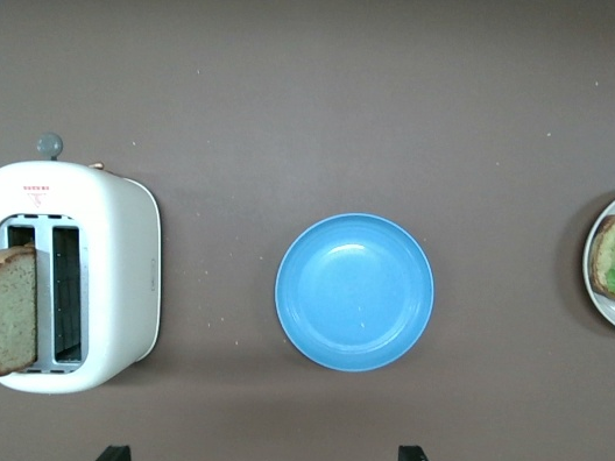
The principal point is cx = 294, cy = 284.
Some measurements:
(1) Along the camera axes (x right, y down, z forward), how far is the white toaster from the camera in each direction? Give signed values in metres.
Solution: (-0.190, -0.059, 0.417)
